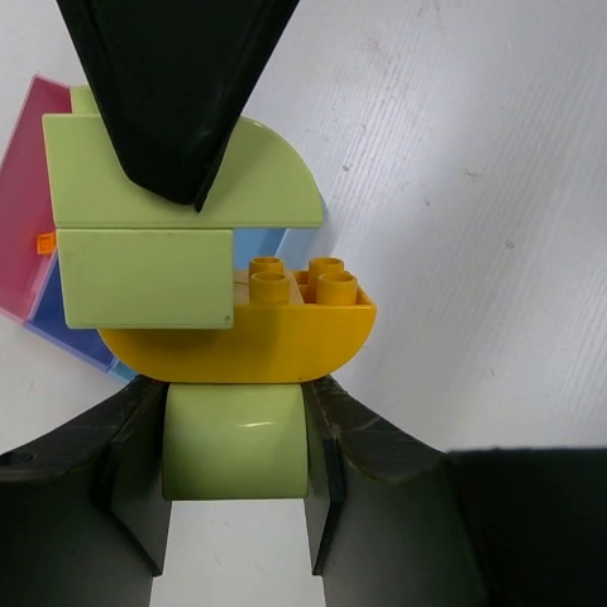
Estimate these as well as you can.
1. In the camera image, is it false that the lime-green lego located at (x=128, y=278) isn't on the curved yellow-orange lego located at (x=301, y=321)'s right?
No
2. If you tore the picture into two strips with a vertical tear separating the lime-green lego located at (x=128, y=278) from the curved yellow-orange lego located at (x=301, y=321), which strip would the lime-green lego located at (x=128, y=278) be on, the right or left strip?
Left
